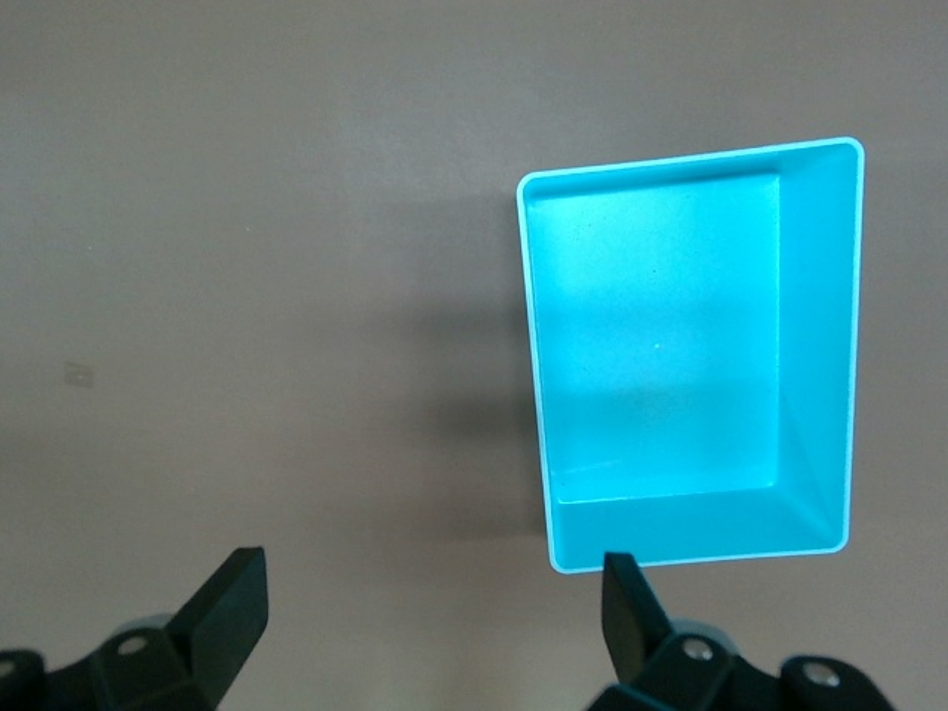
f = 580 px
The blue box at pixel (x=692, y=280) closer than 0.3 m to the fingertips? (yes/no)
no

